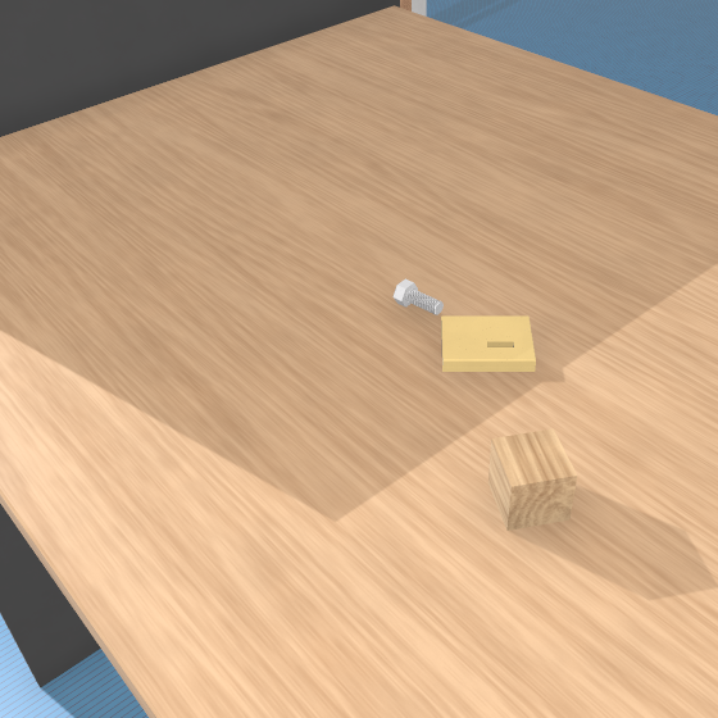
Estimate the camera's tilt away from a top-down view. Approximately 50 degrees
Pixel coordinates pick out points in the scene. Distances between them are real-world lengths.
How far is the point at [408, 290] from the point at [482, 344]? Approximately 0.086 m
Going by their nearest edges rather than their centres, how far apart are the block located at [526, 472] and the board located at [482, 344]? Approximately 0.101 m
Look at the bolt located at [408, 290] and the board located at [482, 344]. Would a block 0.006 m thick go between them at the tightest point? Yep
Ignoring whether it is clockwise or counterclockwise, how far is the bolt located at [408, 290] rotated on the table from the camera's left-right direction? Approximately 41 degrees
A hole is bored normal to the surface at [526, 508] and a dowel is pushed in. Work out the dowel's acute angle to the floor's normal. Approximately 90 degrees
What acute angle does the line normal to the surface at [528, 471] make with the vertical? Approximately 0 degrees
